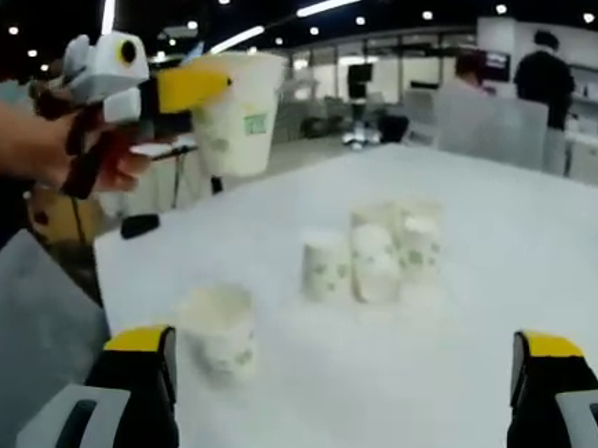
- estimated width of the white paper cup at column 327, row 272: 6 centimeters
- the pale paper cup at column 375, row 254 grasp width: 5 centimeters
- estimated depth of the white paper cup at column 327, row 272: 33 centimeters
